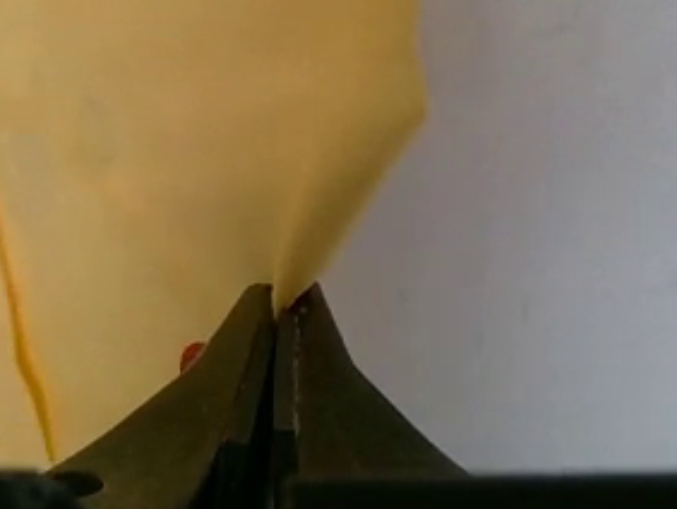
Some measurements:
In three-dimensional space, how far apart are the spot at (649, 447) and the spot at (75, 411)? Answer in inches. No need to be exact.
about 5 inches
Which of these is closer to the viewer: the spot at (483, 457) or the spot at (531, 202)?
the spot at (531, 202)
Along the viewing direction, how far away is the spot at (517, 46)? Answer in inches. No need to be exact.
about 7 inches
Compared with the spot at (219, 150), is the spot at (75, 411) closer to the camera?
no
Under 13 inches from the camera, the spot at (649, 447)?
yes
